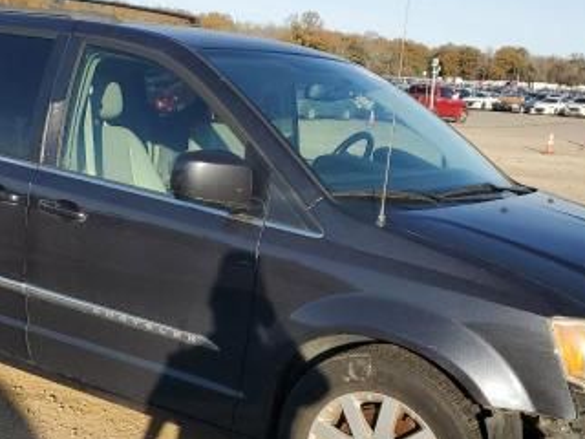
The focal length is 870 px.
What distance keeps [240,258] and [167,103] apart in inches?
32.5

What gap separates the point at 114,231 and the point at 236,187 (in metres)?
0.64

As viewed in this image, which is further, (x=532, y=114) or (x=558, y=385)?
(x=532, y=114)

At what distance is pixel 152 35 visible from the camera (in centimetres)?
383

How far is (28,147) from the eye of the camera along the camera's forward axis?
154 inches

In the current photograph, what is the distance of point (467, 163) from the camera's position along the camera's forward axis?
442cm

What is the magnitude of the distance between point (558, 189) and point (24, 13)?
12.6 m

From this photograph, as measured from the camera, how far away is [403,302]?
309 cm

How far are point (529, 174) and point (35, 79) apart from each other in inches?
599

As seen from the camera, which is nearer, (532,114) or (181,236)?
(181,236)

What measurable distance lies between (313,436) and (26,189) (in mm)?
1688

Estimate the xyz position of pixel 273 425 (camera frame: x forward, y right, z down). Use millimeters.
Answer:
(3397, -75, 812)

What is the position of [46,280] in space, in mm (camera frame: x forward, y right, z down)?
(3812, -1093, 270)

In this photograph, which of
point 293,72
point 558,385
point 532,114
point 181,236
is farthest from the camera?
point 532,114

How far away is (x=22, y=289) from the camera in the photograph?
3.88m

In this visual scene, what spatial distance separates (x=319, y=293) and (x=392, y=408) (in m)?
0.49

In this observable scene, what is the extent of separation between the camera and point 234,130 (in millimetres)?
3512

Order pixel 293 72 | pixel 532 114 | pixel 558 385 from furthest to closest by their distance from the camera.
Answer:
pixel 532 114 → pixel 293 72 → pixel 558 385

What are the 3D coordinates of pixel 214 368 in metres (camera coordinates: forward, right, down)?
(3.44, -0.31, 0.59)

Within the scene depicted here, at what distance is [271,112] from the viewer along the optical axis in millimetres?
3644

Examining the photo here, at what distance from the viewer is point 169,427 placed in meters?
4.17

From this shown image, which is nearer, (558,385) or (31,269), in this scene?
(558,385)

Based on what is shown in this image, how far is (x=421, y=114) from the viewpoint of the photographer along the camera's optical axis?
4.70 metres
